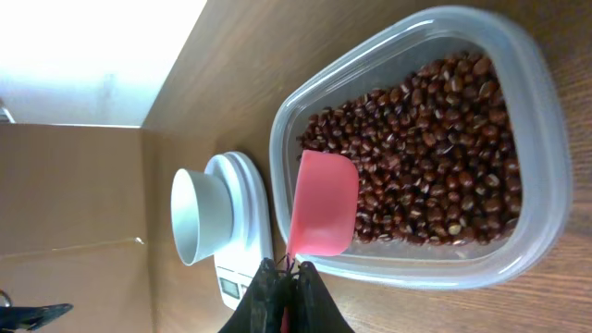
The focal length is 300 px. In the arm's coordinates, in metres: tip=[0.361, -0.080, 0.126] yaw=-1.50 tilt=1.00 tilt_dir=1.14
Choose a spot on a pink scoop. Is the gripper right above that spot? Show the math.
Pink scoop: at (326, 198)
Going straight down, the gripper lands at: (444, 234)
Error right in the image ≈ -0.002 m
Error up in the image ≈ 0.023 m
Image right, in the arm's axes = (cos(yaw), sin(yaw)) = (cos(-1.50), sin(-1.50)) = (0.071, -0.997)
Image up, in the arm's axes = (-sin(yaw), cos(yaw)) = (0.997, 0.071)
Move = error right × image right + error up × image up = -0.002 × (0.071, -0.997) + 0.023 × (0.997, 0.071) = (0.023, 0.004) m
New position = tip + move = (0.361, -0.080) + (0.023, 0.004) = (0.384, -0.076) m
Distance to move = √(0.023² + 0.004²) = 0.023 m
Lined up (within 0.02 m)? 0.023 ≥ 0.02, so no
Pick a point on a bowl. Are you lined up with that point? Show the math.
Bowl: at (445, 30)
Going straight down, the gripper lands at: (444, 234)
Error right in the image ≈ 0.016 m
Error up in the image ≈ 0.088 m
Image right, in the arm's axes = (cos(yaw), sin(yaw)) = (cos(-1.50), sin(-1.50)) = (0.071, -0.997)
Image up, in the arm's axes = (-sin(yaw), cos(yaw)) = (0.997, 0.071)
Move = error right × image right + error up × image up = 0.016 × (0.071, -0.997) + 0.088 × (0.997, 0.071) = (0.089, -0.010) m
New position = tip + move = (0.361, -0.080) + (0.089, -0.010) = (0.450, -0.090) m
Distance to move = √(0.089² + (-0.010)²) = 0.090 m
Lined up (within 0.02 m)? 0.090 ≥ 0.02, so no
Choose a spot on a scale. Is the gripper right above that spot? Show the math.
Scale: at (239, 257)
Going straight down, the gripper lands at: (444, 234)
Error right in the image ≈ -0.273 m
Error up in the image ≈ -0.086 m
Image right, in the arm's axes = (cos(yaw), sin(yaw)) = (cos(-1.50), sin(-1.50)) = (0.071, -0.997)
Image up, in the arm's axes = (-sin(yaw), cos(yaw)) = (0.997, 0.071)
Move = error right × image right + error up × image up = -0.273 × (0.071, -0.997) + (-0.086) × (0.997, 0.071) = (-0.105, 0.266) m
New position = tip + move = (0.361, -0.080) + (-0.105, 0.266) = (0.256, 0.186) m
Distance to move = √((-0.105)² + 0.266²) = 0.286 m
Lined up (within 0.02 m)? 0.286 ≥ 0.02, so no
